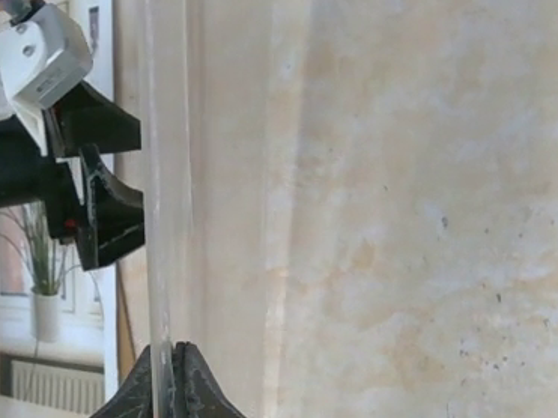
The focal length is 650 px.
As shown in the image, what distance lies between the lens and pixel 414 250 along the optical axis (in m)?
0.437

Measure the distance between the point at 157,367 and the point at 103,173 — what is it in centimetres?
26.7

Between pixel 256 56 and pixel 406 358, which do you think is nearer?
pixel 406 358

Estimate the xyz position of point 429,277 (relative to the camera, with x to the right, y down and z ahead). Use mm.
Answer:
(94, 44, 431)

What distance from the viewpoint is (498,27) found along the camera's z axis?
41.9 cm

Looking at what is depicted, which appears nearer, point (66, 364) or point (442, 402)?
point (442, 402)

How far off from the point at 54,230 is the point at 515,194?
286mm

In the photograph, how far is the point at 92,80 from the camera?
0.582 meters

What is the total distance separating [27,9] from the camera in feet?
1.138

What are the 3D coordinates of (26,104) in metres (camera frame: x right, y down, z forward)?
(-0.140, -0.058, 0.350)

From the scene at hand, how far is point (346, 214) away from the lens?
1.512ft

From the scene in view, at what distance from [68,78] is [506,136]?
259 mm

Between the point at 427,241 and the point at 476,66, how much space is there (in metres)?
0.110

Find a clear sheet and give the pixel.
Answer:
(161, 124)

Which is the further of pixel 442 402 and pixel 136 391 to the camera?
pixel 442 402

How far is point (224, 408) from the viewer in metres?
0.099

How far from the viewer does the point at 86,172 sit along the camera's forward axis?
36.6 centimetres

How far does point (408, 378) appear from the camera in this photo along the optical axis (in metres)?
0.435
